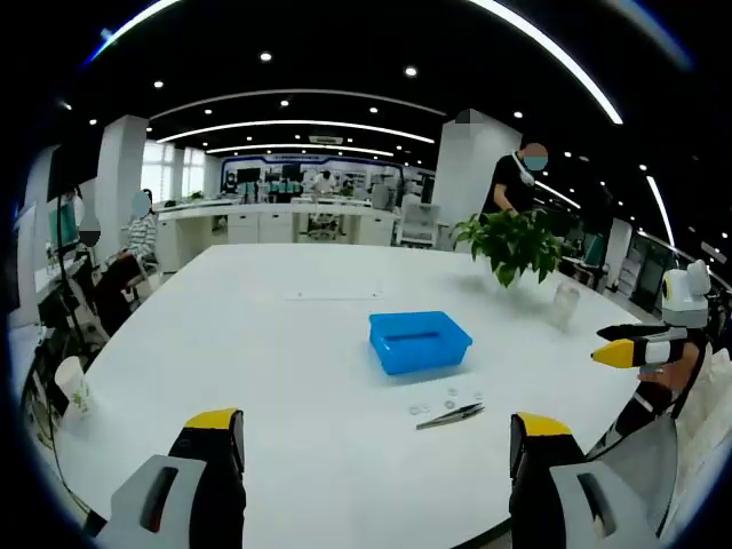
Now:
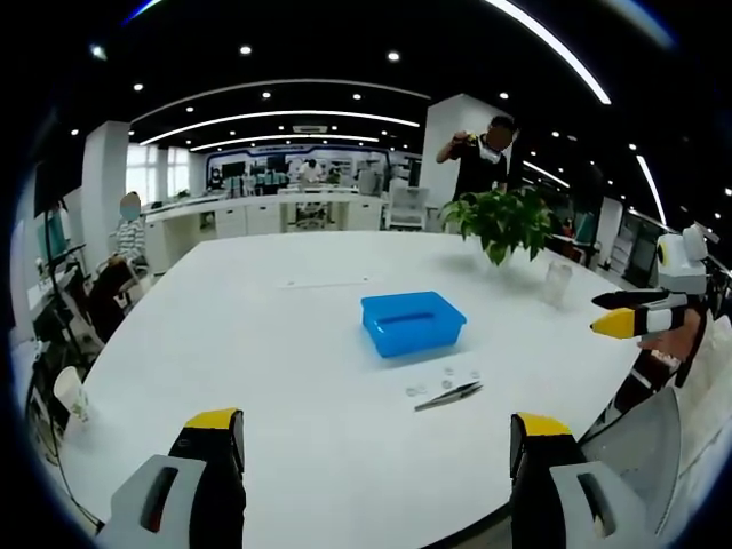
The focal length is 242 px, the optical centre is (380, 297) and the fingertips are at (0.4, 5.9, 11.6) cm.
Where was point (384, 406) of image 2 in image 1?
[387, 422]
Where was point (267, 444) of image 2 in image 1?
[268, 450]
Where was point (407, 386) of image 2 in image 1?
[411, 404]
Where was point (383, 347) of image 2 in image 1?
[389, 364]
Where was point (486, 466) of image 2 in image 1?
[485, 486]
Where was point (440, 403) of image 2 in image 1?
[442, 423]
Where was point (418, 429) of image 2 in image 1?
[419, 447]
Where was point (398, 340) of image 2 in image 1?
[404, 358]
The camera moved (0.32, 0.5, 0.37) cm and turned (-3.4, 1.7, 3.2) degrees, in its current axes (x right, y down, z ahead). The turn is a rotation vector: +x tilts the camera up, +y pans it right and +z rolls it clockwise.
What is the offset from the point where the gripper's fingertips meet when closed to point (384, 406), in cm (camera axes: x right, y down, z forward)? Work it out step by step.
Same point in image 1: (387, 422)
Lens distortion: small
With the camera's turn undone = (387, 422) rotated by (3.4, -1.7, -3.2) degrees = (386, 404)
Parallax in x = 386 - 384 = 2 px, too small to triangulate
Depth by eye ~ 29.9 cm
Right of the camera ~ 0.6 cm
Down from the camera ~ 14.5 cm
From the fingertips = (right, down, depth) - fingertips = (0.6, 14.5, 29.9) - (0.4, 5.9, 11.6) = (0.2, 8.6, 18.3) cm
Is that point where the fingertips would close? no
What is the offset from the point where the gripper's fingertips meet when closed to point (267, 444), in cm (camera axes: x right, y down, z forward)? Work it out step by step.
Same point in image 1: (268, 450)
Lens distortion: too large to triangulate
Depth by eye ~ 22.3 cm
Right of the camera ~ -13.3 cm
Down from the camera ~ 17.2 cm
From the fingertips = (right, down, depth) - fingertips = (-13.3, 17.2, 22.3) - (0.4, 5.9, 11.6) = (-13.7, 11.3, 10.7) cm
Is that point where the fingertips would close? no
